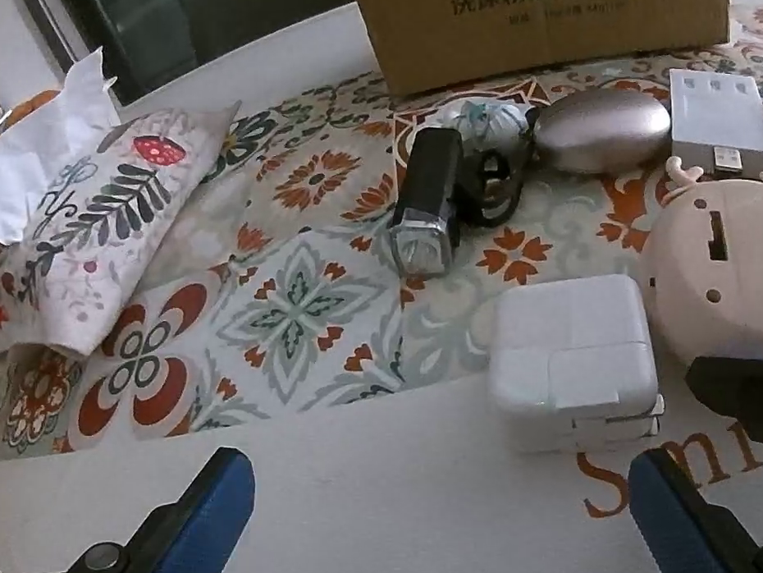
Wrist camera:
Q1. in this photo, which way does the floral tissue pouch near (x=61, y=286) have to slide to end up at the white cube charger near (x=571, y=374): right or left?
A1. Right.

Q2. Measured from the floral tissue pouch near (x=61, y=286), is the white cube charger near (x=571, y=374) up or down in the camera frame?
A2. Down.

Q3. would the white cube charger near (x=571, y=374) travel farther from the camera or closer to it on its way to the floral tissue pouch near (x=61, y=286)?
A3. Farther.

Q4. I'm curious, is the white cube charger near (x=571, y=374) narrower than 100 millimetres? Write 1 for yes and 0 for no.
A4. 1

